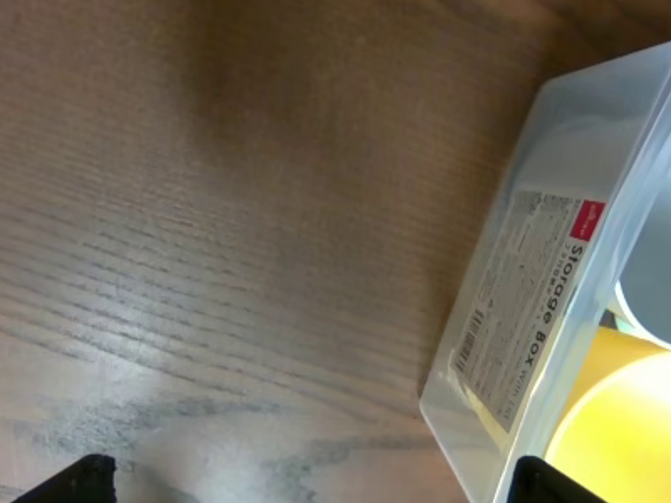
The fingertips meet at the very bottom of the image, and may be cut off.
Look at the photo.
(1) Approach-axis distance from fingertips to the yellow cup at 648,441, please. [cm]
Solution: 8.8 cm
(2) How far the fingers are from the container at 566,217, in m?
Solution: 0.133 m
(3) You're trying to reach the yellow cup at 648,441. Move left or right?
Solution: right
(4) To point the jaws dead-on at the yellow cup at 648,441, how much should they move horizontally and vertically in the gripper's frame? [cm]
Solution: right 13.0 cm and down 6.8 cm
